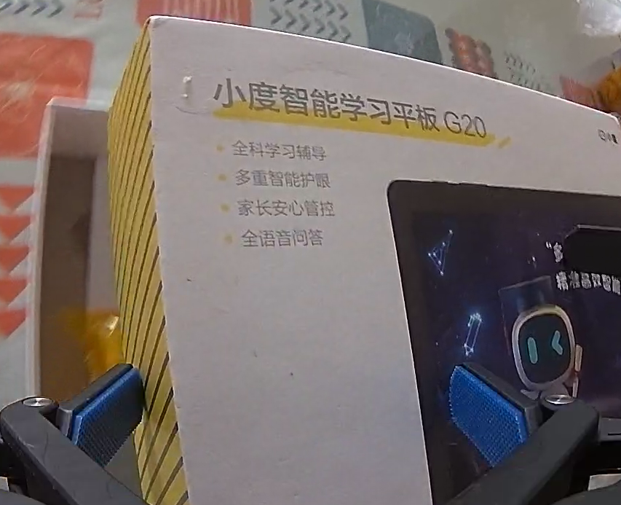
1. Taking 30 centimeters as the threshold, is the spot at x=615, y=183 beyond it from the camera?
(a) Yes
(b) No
b
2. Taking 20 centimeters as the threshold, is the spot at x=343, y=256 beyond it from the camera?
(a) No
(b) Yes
a
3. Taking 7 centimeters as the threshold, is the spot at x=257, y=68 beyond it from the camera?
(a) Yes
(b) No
a
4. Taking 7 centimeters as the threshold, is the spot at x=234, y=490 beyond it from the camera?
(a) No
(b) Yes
b
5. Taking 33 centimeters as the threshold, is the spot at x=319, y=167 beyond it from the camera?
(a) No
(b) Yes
a
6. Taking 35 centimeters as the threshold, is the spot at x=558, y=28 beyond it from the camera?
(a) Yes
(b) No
a
